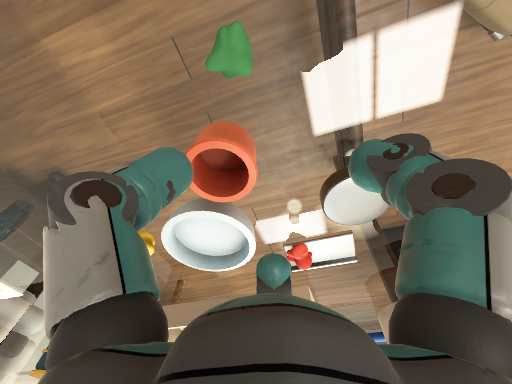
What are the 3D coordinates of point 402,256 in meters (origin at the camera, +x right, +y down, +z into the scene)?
(0.040, 0.018, 0.065)

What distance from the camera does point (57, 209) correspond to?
0.063 metres

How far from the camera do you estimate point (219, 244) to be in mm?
306

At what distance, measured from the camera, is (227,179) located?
228 millimetres

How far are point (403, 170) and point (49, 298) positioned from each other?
10.5cm

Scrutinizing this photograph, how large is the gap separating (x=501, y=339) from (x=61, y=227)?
9.9 cm

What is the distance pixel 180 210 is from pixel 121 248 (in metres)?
0.197

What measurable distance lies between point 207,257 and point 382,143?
0.897ft

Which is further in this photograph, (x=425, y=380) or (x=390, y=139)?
(x=390, y=139)

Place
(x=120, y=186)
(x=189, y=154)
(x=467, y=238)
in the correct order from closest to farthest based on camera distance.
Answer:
(x=467, y=238)
(x=120, y=186)
(x=189, y=154)

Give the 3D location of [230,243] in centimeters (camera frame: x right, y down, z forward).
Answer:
(-3.3, 6.6, 30.4)

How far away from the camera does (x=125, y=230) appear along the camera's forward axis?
67mm

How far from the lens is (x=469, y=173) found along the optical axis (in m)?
0.065

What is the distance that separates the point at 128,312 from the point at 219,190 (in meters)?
0.163

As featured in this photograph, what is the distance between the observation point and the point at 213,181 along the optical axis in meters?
0.221

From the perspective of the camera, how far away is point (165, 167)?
0.094 m

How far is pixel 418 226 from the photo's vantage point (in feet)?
0.211

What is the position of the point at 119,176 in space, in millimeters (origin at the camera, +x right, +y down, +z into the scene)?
(-46, -5, 81)

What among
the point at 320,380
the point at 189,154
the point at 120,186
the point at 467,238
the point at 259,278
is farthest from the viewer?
the point at 189,154

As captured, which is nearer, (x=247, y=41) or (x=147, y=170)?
(x=147, y=170)

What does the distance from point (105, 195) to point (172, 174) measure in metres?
0.028

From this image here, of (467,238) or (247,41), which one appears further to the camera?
(247,41)

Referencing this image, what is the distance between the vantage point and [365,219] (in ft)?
0.838
